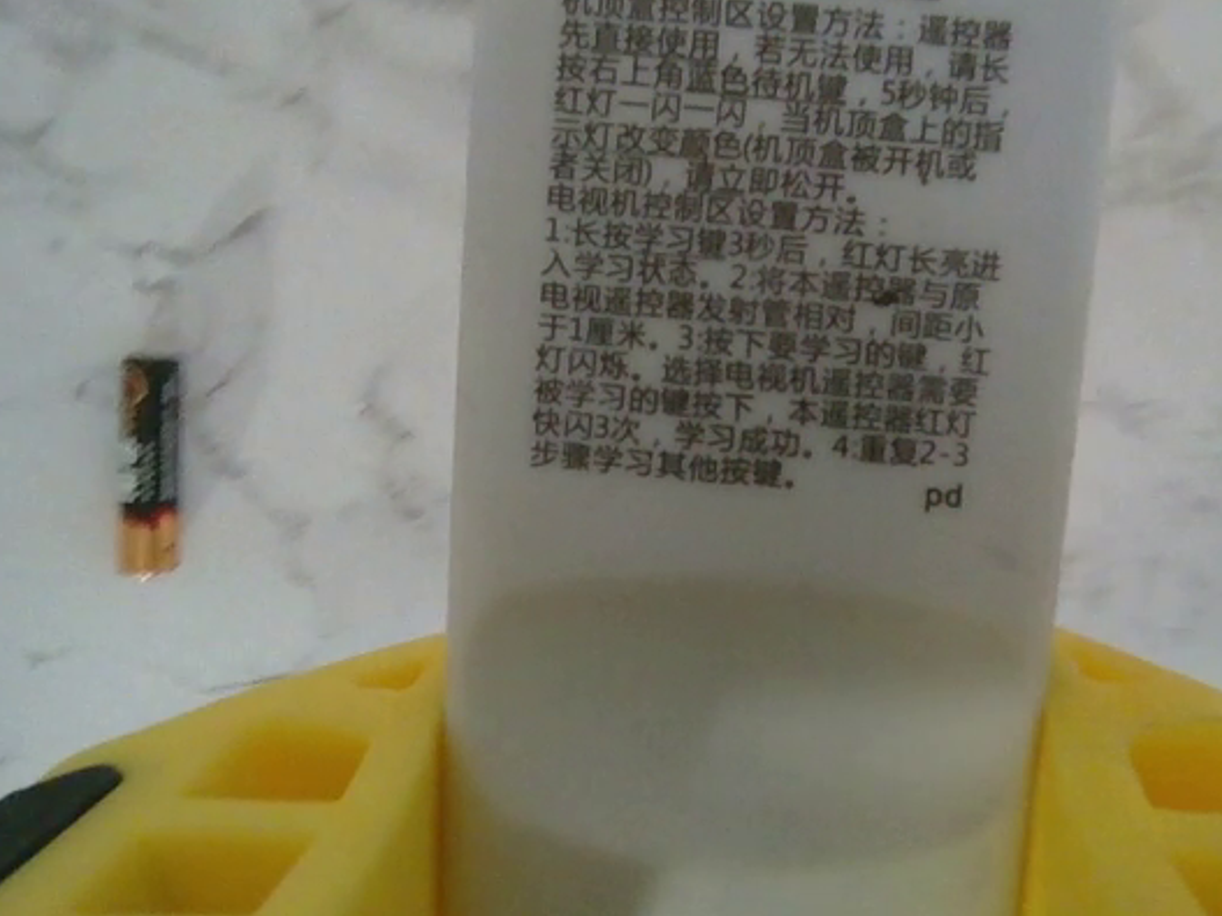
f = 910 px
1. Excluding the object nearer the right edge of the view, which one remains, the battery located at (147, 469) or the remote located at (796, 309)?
the battery
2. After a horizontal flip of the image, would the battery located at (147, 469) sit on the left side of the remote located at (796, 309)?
no
